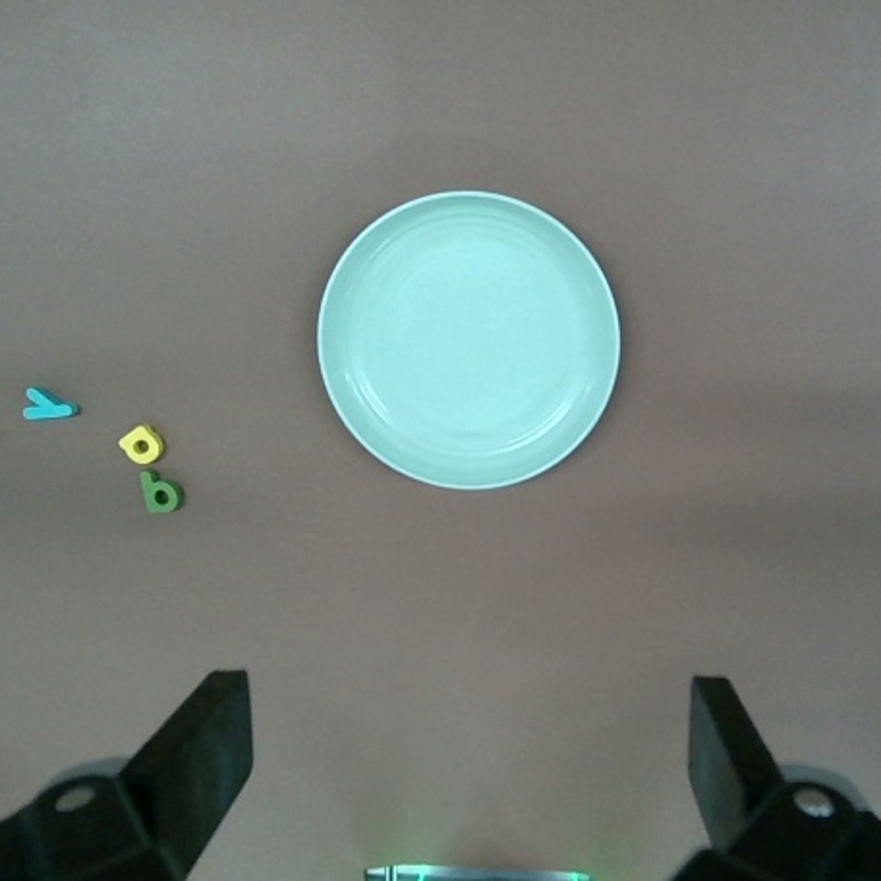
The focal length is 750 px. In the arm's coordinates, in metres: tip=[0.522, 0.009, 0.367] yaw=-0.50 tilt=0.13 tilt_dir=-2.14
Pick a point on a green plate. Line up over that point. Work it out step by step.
Green plate: pixel (468, 341)
Spot straight below the gripper: (509, 379)
Offset right in the picture ≈ -0.027 m
Offset up in the picture ≈ 0.027 m
Picture right, in the arm's axes = (cos(yaw), sin(yaw)) = (cos(-0.50), sin(-0.50)) = (0.878, -0.479)
Picture up, in the arm's axes = (-sin(yaw), cos(yaw)) = (0.479, 0.878)
Move = offset right × picture right + offset up × picture up = -0.027 × (0.878, -0.479) + 0.027 × (0.479, 0.878) = (-0.011, 0.037) m
Target = tip + move = (0.522, 0.009) + (-0.011, 0.037) = (0.511, 0.046) m
Distance to move = √((-0.011)² + 0.037²) = 0.039 m
Lined up to begin with (within 0.02 m)? 0.039 ≥ 0.02, so no
